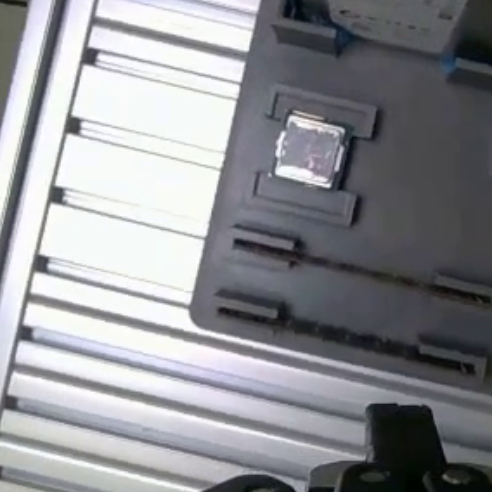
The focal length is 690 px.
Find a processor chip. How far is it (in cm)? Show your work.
Location: (312, 142)
Edges: (278, 142), (344, 158)
Apparent size = √((344 - 278)² + (158 - 142)²) = 68 px
Physical size ≈ 3.5 cm
Distance from the camera = focal length · physical size / apparent size = 690 · 3.5 / 68 = 35.5 cm
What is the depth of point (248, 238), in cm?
34.6
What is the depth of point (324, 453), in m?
0.379
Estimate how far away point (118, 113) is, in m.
0.376
